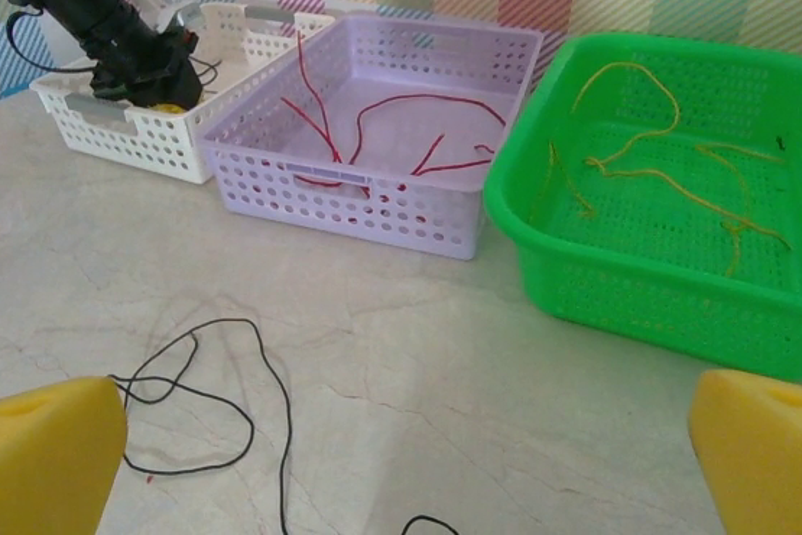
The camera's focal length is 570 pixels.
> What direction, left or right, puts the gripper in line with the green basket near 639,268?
right
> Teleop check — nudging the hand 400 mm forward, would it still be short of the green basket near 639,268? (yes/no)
no
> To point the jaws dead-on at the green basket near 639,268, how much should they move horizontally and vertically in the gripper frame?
right by 134 mm; down by 107 mm
